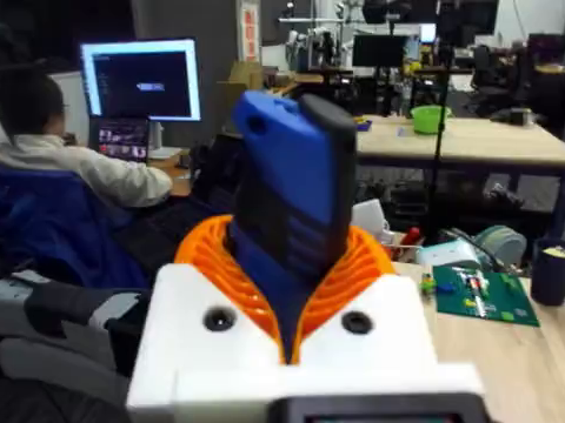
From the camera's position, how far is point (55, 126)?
147.6cm

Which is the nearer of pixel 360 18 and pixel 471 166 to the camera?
pixel 471 166

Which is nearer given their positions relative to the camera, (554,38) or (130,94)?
(130,94)

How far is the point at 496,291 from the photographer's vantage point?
0.82 m

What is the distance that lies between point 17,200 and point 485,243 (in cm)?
139.4

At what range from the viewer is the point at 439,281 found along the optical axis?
0.85m

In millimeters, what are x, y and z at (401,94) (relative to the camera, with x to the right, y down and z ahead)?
(1383, -1362, 5004)

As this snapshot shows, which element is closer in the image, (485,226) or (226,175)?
(226,175)

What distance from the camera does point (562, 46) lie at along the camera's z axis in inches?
234.69

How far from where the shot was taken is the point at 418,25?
20.075ft

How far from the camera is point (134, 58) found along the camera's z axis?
72.96 inches

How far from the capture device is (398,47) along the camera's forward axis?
5192 millimetres

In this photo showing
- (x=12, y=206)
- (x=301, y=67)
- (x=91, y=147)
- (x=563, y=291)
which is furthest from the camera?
(x=301, y=67)

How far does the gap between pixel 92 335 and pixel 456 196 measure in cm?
243.9

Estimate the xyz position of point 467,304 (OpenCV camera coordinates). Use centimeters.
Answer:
(33.3, 16.8, 78.4)

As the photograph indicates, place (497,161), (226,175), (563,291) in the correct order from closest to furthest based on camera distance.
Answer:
(563,291)
(226,175)
(497,161)

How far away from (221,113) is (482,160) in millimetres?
1340

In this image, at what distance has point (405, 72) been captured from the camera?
5212 millimetres

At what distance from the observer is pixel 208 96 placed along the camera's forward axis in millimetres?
2317

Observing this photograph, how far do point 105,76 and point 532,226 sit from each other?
7.142 feet

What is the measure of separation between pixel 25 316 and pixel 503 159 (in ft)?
6.98

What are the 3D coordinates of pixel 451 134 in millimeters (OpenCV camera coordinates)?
(970, -445, 2490)

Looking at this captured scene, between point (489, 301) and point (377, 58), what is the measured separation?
494.4 cm
